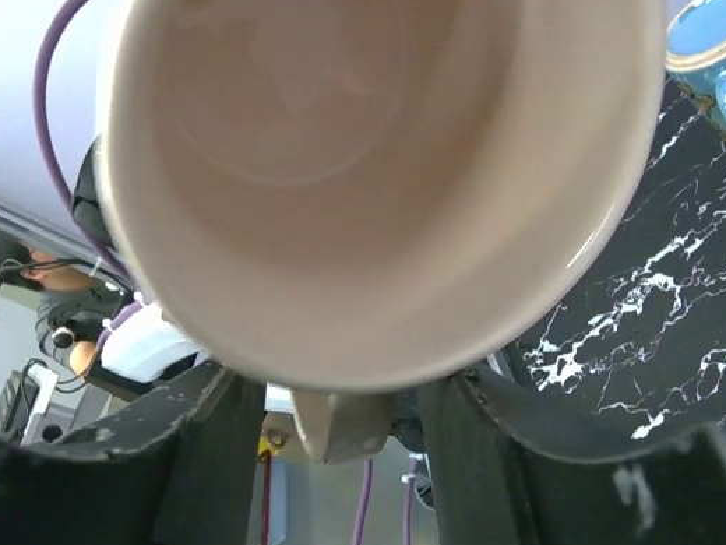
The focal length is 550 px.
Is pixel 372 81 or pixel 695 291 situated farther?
pixel 695 291

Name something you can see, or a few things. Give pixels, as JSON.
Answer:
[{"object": "handle", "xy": [342, 426]}]

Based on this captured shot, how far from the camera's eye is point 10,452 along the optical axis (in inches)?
2.66

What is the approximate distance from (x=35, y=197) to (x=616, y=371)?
2.226ft

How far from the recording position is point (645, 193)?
21.49 inches

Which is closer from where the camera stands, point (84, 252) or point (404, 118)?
point (404, 118)

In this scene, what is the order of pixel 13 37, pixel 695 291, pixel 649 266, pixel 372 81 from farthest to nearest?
pixel 13 37 > pixel 649 266 > pixel 695 291 > pixel 372 81

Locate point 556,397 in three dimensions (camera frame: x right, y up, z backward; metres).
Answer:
(0.036, -0.024, -0.105)

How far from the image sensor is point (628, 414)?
0.084 m

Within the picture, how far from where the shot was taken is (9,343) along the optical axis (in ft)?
7.550

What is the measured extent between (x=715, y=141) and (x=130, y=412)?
0.569 metres

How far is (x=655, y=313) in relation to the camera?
0.481 m

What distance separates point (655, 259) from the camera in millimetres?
504

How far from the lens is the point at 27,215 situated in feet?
2.221

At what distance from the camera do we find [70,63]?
0.570m

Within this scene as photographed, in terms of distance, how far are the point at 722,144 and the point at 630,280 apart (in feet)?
0.486

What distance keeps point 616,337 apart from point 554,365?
43.9 centimetres

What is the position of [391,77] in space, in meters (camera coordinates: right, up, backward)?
(0.007, 0.048, -0.135)
